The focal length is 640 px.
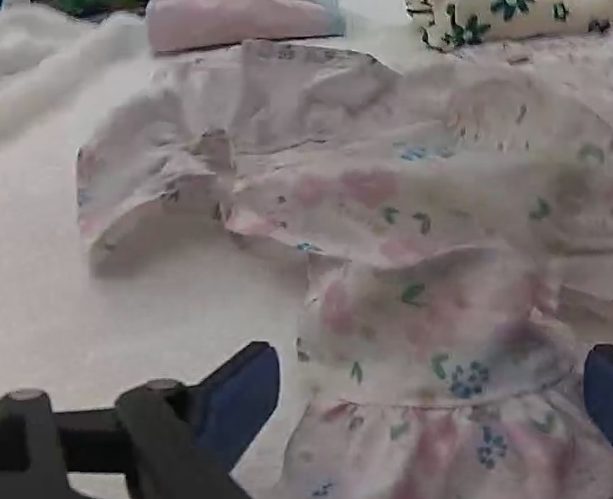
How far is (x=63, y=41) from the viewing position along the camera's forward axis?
0.516 meters

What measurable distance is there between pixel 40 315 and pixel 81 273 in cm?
2.8

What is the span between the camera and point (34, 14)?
1.705ft

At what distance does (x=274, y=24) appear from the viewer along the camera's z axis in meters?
0.502

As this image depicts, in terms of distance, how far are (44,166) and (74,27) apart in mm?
269

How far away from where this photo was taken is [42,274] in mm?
251

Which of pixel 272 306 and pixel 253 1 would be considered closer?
pixel 272 306

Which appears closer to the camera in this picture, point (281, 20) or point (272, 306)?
point (272, 306)

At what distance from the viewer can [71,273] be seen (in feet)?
0.823

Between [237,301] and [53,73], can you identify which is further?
[53,73]

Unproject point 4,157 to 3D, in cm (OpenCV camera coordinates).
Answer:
(-19.1, -5.2, 36.3)

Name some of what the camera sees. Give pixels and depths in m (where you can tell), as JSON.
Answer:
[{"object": "pink roll", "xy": [239, 20], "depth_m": 0.501}, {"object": "floral dress", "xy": [477, 203]}, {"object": "folded flowered cloth", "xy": [519, 7], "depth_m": 0.407}]

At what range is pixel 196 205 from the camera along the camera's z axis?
0.846 feet

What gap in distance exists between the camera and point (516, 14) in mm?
409

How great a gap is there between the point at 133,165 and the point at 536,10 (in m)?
0.308

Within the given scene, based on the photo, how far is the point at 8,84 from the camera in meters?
0.414

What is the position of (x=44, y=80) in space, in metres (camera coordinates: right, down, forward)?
(-0.197, -0.118, 0.429)

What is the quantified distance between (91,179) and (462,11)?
0.279m
